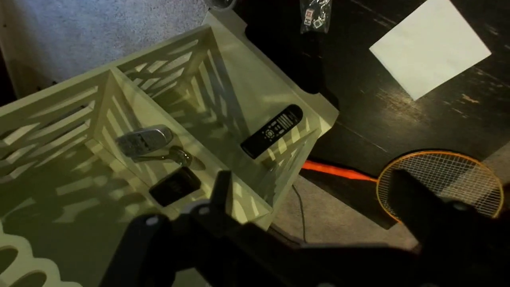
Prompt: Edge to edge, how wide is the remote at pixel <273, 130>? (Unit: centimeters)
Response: 5.4

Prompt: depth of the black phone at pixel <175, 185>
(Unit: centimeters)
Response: 57.4

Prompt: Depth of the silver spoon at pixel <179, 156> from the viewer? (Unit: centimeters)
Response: 53.0

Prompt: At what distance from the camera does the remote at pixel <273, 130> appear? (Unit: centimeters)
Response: 78.7

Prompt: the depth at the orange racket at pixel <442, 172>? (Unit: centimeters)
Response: 78.3

